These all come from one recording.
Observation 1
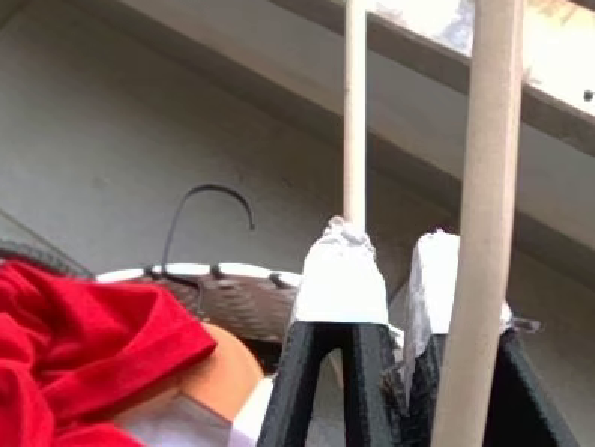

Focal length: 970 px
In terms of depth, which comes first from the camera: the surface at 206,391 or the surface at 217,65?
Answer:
The nearer to the camera, of the surface at 206,391 and the surface at 217,65, is the surface at 206,391.
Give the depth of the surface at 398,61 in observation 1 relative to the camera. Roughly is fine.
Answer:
The distance from the camera to the surface at 398,61 in observation 1 comes out to 758 mm.
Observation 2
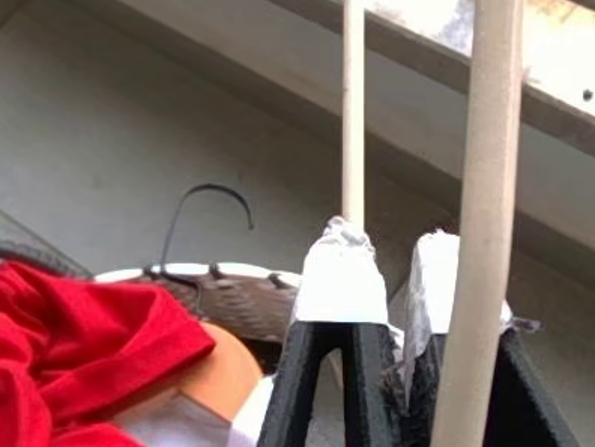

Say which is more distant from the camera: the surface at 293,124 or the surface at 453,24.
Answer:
Checking the surface at 293,124 against the surface at 453,24, the farther from the camera turns out to be the surface at 293,124.
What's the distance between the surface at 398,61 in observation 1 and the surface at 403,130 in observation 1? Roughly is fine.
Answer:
The vector from the surface at 398,61 in observation 1 to the surface at 403,130 in observation 1 has a length of 126 mm.
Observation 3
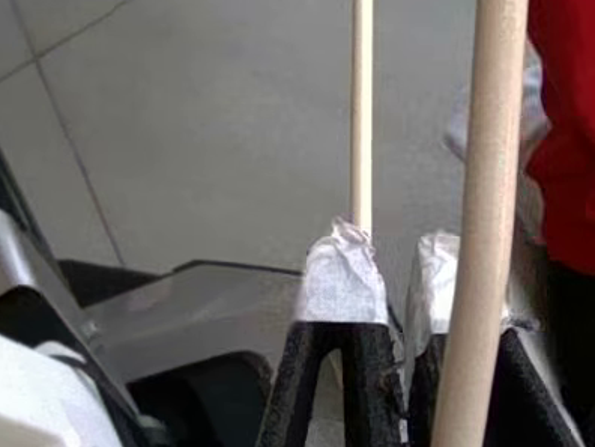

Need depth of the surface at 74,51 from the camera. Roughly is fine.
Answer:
The surface at 74,51 appears at a camera distance of 1201 mm.
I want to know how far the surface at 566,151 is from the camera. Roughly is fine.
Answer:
The distance from the camera to the surface at 566,151 is 510 mm.
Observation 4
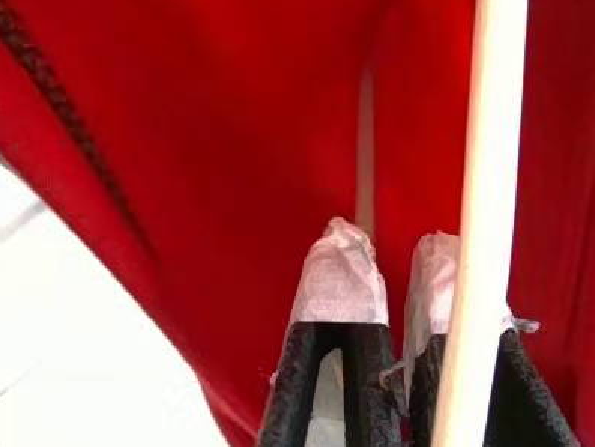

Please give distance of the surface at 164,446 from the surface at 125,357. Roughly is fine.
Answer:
The real-world distance between the surface at 164,446 and the surface at 125,357 is approximately 132 mm.
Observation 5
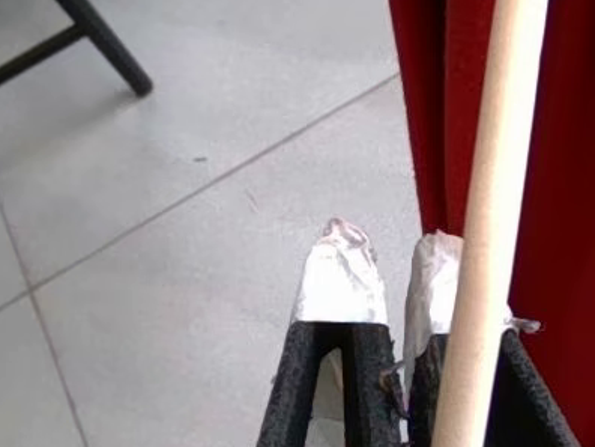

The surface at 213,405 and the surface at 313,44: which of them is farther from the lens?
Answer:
In this photo, of the surface at 213,405 and the surface at 313,44, the more distant one is the surface at 313,44.
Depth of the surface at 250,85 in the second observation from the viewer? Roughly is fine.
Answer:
The camera sees the surface at 250,85 in the second observation at a depth of 1026 mm.
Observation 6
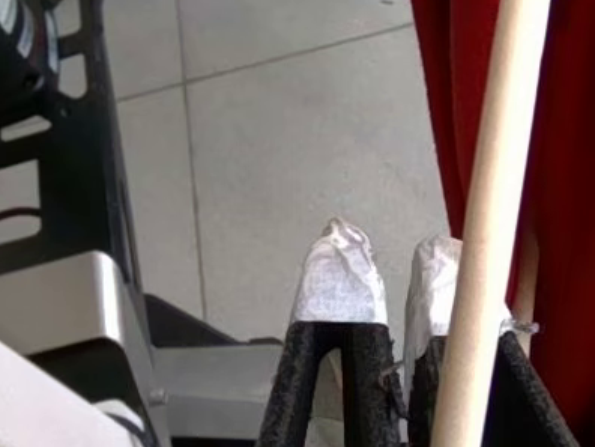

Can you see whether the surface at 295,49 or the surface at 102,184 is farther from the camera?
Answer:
For the surface at 295,49 versus the surface at 102,184, the deeper object is the surface at 295,49.
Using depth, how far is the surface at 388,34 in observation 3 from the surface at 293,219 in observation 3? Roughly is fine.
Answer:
The distance of the surface at 388,34 in observation 3 from the surface at 293,219 in observation 3 is about 225 mm.
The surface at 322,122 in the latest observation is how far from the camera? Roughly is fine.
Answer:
The camera is separated from the surface at 322,122 in the latest observation by 1154 mm.
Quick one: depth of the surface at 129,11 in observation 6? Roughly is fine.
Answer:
From where the picture was taken, the surface at 129,11 in observation 6 is about 1334 mm away.
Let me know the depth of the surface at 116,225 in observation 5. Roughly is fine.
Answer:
The surface at 116,225 in observation 5 appears at a camera distance of 1234 mm.
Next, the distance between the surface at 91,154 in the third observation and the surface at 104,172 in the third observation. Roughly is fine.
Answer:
A string stretched from the surface at 91,154 in the third observation to the surface at 104,172 in the third observation would measure 32 mm.
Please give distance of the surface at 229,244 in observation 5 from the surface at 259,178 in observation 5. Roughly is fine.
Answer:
Going straight from the surface at 229,244 in observation 5 to the surface at 259,178 in observation 5 covers 93 mm.
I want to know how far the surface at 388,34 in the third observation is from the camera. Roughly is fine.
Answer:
Along the camera's viewing axis, the surface at 388,34 in the third observation is 1063 mm out.
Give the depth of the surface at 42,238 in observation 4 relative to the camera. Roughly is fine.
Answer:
Looking through the camera, the surface at 42,238 in observation 4 is about 1301 mm away.
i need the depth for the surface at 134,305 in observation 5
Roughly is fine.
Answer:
The distance between the lens and the surface at 134,305 in observation 5 is 1162 mm.
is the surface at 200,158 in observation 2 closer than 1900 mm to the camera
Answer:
Yes
